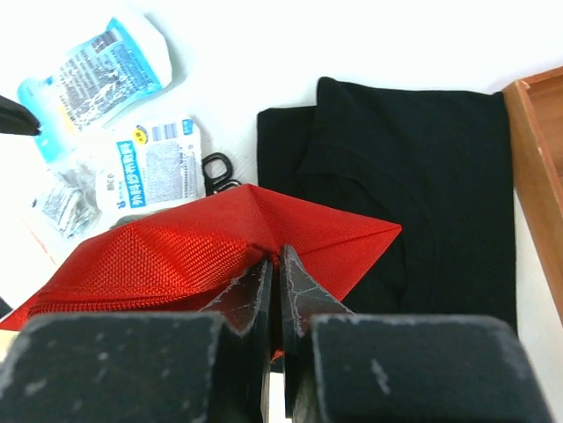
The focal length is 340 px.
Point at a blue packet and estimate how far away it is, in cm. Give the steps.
Position in the image: (118, 68)
Edges: (71, 49), (114, 115)
Span in the image = √((114 - 71)² + (115 - 49)²) = 79 px
True span ≈ 8.2 cm
Depth = focal length · true span / span in the image = 340 · 8.2 / 79 = 35.3 cm
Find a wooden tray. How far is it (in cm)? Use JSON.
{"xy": [534, 160], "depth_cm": 28.4}
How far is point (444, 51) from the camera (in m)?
0.335
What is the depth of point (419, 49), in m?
0.337
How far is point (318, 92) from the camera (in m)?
0.313
